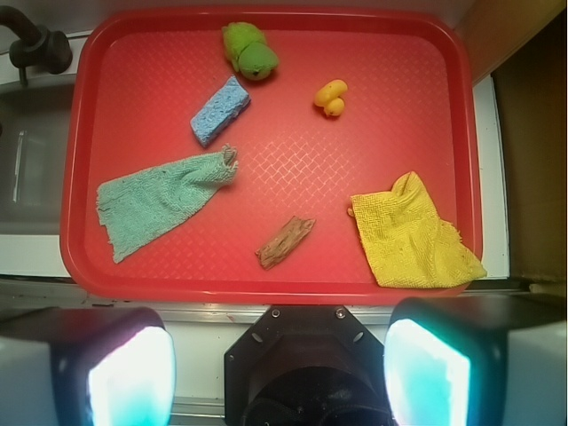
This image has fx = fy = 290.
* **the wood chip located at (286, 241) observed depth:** 28.4 cm
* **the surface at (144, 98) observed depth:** 31.3 cm
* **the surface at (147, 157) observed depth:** 30.7 cm
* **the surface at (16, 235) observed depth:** 30.5 cm
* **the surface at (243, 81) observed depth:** 31.1 cm
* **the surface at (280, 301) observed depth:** 28.0 cm
